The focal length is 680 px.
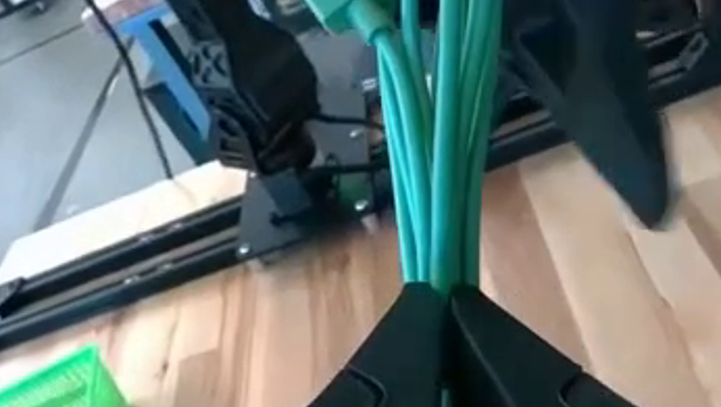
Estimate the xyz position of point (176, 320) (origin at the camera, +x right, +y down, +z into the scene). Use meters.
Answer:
(-0.158, 0.100, 0.586)

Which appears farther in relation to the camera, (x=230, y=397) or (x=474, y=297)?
(x=230, y=397)

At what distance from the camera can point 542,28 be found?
164mm

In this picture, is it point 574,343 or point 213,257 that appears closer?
point 574,343

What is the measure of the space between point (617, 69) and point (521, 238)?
0.353 metres

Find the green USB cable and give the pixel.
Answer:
(438, 80)

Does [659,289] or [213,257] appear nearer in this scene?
[659,289]

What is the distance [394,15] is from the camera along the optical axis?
0.123m

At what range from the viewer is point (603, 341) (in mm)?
397

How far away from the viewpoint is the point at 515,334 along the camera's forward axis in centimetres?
8.4

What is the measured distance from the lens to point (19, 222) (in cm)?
298.9

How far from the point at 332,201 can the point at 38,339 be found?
32.1 cm

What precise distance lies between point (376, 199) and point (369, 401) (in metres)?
0.495

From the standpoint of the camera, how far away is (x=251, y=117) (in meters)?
0.504

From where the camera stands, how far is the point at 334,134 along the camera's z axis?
0.620 m

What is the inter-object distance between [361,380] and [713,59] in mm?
563

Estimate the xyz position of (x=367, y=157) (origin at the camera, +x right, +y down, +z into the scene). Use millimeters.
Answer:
(7, -40, 594)

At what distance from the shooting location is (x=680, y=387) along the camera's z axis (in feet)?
1.173
